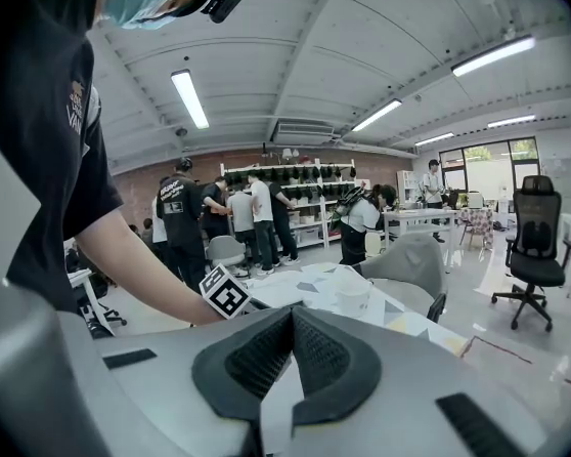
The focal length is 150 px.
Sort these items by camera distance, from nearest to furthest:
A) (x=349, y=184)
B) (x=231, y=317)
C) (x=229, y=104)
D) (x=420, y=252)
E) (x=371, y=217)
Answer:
(x=231, y=317) < (x=420, y=252) < (x=371, y=217) < (x=229, y=104) < (x=349, y=184)

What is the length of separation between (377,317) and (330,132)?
12.565ft

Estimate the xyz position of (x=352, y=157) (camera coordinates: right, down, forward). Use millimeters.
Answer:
(1952, -2106, 4089)

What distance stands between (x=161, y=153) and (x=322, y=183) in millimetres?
3876

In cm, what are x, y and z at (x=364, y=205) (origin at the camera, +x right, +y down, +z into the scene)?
(86.7, -25.6, 156.6)

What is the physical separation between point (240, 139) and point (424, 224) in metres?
4.04

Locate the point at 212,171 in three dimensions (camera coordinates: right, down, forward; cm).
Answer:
(-167.8, -129.9, 327.0)

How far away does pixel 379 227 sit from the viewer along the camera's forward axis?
3.03 meters

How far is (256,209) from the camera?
232.4 cm

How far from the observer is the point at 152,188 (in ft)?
9.72

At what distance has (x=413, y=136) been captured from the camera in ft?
10.47

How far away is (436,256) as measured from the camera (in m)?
0.54

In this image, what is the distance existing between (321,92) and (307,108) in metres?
0.52

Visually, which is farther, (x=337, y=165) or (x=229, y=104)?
(x=337, y=165)

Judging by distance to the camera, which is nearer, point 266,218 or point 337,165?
point 266,218

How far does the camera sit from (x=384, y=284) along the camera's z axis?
5.431ft

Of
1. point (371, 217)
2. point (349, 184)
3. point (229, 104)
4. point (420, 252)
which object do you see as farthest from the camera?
point (349, 184)

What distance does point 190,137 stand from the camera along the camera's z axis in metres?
2.97

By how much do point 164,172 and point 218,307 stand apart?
413.4cm

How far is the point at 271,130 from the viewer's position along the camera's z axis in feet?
10.25

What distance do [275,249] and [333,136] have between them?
3.21 m

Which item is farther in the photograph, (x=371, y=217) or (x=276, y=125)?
(x=276, y=125)

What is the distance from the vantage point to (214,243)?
1.70m
